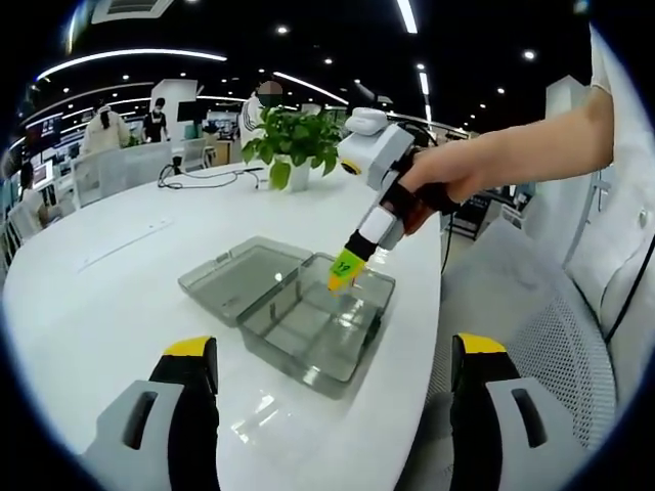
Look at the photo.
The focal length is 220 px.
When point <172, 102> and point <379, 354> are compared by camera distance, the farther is point <172, 102>.
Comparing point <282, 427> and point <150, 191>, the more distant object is point <150, 191>.
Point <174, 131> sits 2.56m from the camera.
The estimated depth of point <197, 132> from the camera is 2.67m.
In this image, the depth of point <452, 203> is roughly 0.21m.
